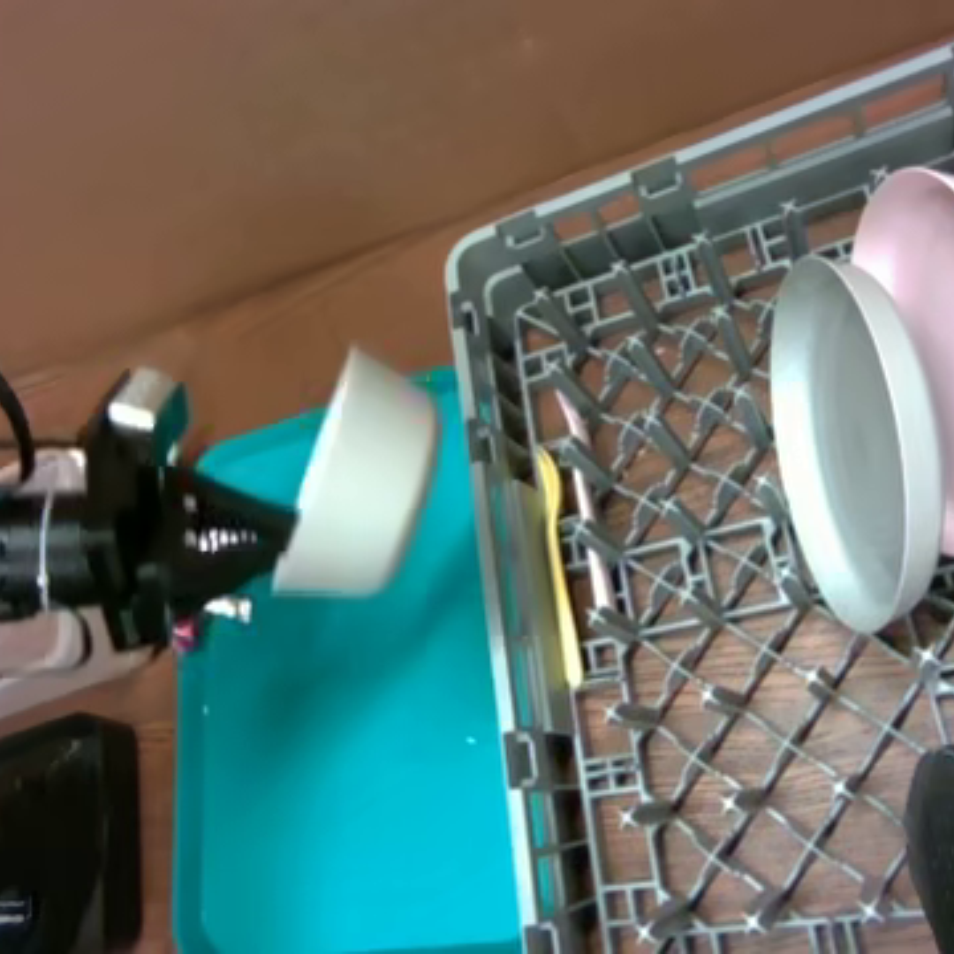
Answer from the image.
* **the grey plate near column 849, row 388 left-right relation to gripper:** right
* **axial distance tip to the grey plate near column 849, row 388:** 0.343 metres
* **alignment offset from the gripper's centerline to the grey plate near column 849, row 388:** right: 0.172 metres, down: 0.070 metres
